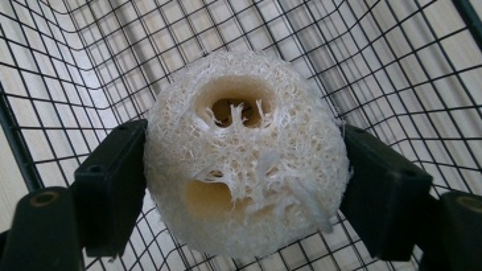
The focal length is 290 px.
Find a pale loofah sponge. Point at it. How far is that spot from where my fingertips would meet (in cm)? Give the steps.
Where the fingertips would meet: pixel (230, 134), depth ≈ 11.2 cm
Pale loofah sponge: pixel (246, 160), depth ≈ 7.0 cm
Ahead = object depth - fingertip depth = 7.0 - 11.2 = -4.2 cm
Right of the fingertips ≈ 0.0 cm
Down from the fingertips ≈ 0.4 cm
Distance = √(ahead² + right² + down²) = √((-4.2)² + 0.0² + 0.4²) = 4.2 cm
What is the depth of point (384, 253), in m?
0.07
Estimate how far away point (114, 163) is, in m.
0.07
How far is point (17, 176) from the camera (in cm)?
17.9
